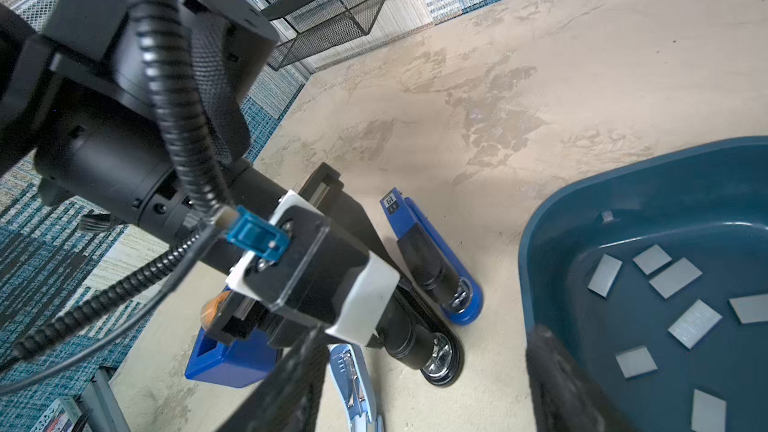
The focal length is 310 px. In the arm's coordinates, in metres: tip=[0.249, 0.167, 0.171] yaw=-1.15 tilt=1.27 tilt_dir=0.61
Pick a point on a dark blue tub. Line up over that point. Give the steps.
Dark blue tub: at (758, 206)
Where the gripper would land: (553, 415)
Offset right in the picture ≈ 0.147 m
Offset up in the picture ≈ 0.080 m
Picture right, in the arm's axes = (cos(yaw), sin(yaw)) = (cos(-1.15), sin(-1.15)) = (0.408, -0.913)
Picture up, in the arm's axes = (-sin(yaw), cos(yaw)) = (0.913, 0.408)
Move = offset right * picture right + offset up * picture up = 0.147 * (0.408, -0.913) + 0.080 * (0.913, 0.408) = (0.133, -0.102) m
Goal = tip + move = (0.249, 0.167) + (0.133, -0.102) = (0.382, 0.065) m
Distance to move = sqrt(0.133^2 + (-0.102)^2) = 0.168 m
Lined up before moving (within 0.02 m)? 0.168 >= 0.02, so no
